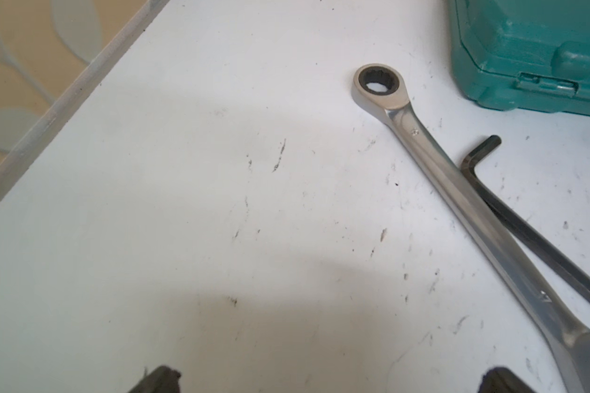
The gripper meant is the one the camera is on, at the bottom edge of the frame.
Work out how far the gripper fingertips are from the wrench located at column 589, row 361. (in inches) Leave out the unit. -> 4.8
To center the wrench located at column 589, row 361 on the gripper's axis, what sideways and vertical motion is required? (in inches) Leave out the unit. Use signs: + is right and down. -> [4.4, 1.3]
